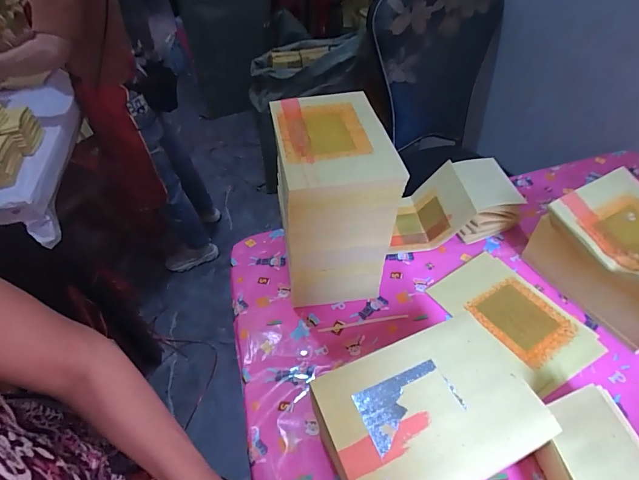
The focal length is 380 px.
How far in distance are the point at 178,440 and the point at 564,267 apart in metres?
0.644

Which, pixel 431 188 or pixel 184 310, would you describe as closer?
pixel 431 188

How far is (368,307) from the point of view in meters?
0.694

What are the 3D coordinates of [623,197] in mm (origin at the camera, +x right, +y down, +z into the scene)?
(468, -65, 590)

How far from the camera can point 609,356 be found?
0.598 m

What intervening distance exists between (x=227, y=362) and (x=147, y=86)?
1.042 m

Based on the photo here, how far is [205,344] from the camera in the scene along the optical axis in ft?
4.955

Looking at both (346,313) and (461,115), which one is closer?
(346,313)

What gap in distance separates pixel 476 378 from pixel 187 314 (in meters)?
1.387

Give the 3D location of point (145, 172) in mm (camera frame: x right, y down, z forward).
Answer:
(-652, -254, 1442)

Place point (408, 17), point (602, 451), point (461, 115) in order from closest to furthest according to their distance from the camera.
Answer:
point (602, 451) < point (408, 17) < point (461, 115)

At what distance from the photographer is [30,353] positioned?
291mm

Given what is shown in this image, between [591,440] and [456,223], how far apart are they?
388 mm

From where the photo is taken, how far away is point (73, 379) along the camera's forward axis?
0.334 m

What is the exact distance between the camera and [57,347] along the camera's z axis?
1.019ft

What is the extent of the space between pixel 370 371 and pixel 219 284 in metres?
1.309

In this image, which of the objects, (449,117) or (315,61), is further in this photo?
(315,61)

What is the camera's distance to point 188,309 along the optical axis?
163.3cm

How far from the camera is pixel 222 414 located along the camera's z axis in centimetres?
130.7

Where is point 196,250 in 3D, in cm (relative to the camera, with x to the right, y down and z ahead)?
(-55.6, 4.5, 173.0)

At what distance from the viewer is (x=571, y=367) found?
58.8 cm

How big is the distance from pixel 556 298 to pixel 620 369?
0.454ft

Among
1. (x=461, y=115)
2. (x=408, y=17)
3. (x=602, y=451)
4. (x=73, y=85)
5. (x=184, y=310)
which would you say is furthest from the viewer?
(x=184, y=310)
